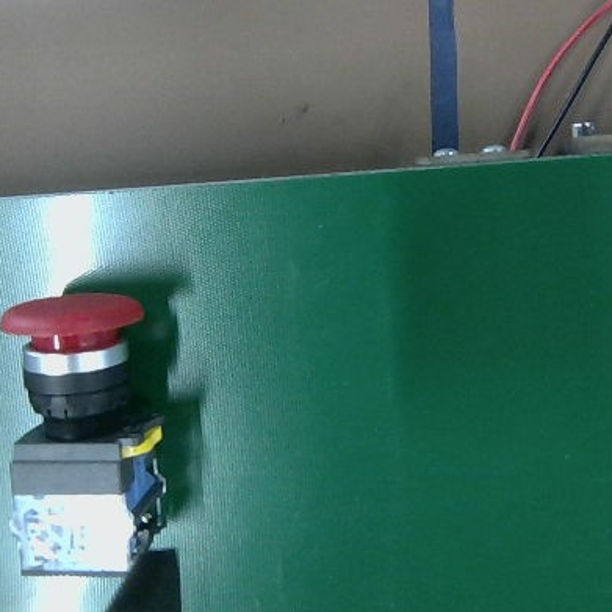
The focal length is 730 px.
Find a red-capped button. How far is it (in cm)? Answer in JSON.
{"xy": [80, 323], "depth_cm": 21.1}
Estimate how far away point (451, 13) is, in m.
0.281
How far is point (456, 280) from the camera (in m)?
0.221
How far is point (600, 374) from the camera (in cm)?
22.0
